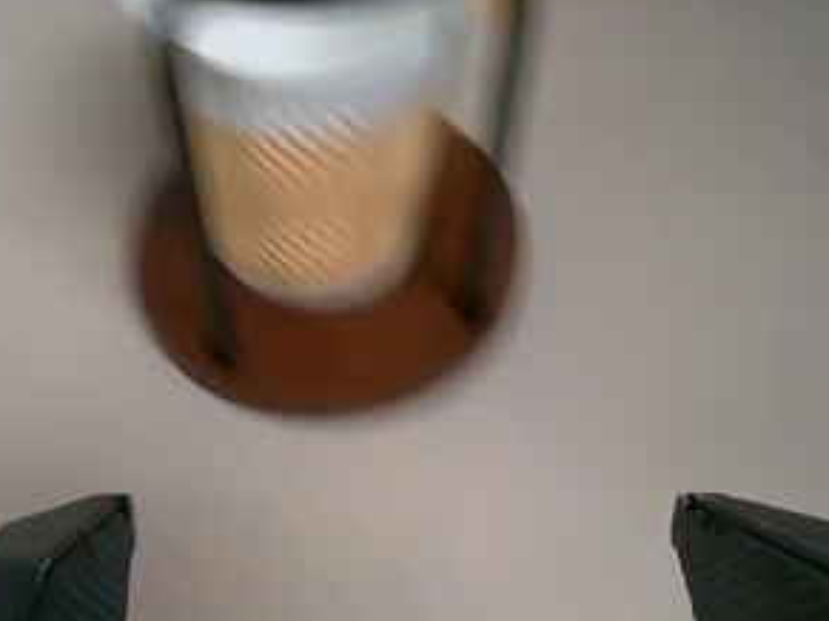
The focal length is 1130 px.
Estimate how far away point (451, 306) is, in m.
0.294
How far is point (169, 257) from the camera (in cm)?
30.9
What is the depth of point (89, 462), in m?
0.289
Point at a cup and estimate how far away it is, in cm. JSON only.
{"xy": [311, 101], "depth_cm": 21.8}
